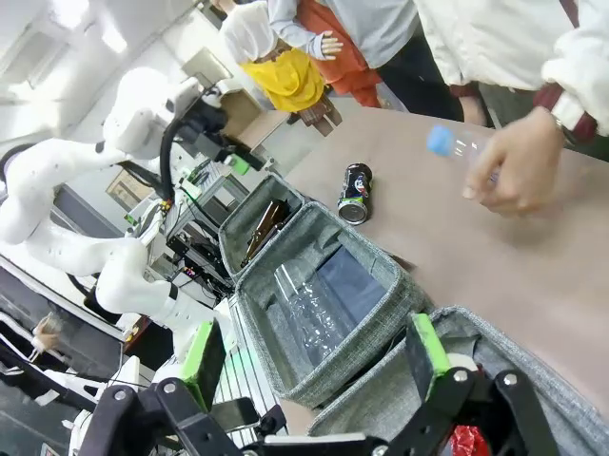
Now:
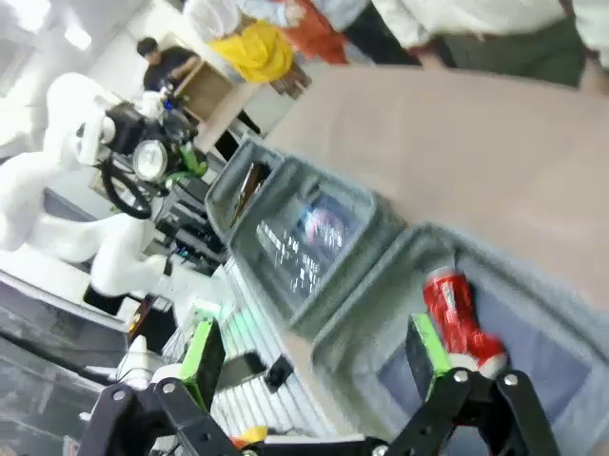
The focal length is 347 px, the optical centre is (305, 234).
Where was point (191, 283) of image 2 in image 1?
[193, 314]
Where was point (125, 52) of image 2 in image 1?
[159, 61]
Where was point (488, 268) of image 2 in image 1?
[510, 360]
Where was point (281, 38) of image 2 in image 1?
[313, 69]
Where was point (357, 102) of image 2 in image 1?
[387, 150]
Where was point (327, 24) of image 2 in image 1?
[363, 60]
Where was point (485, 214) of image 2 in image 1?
[513, 297]
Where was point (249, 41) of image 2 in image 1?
[282, 67]
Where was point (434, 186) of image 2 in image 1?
[461, 258]
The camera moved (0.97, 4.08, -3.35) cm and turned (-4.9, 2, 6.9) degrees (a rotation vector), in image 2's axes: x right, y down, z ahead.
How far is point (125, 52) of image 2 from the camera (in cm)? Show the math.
Same point in image 1: (159, 61)
Lens distortion: too large to triangulate
Depth: about 396.6 cm
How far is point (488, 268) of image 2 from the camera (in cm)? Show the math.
Same point in image 1: (510, 360)
Lens distortion: too large to triangulate
Depth: about 34.5 cm
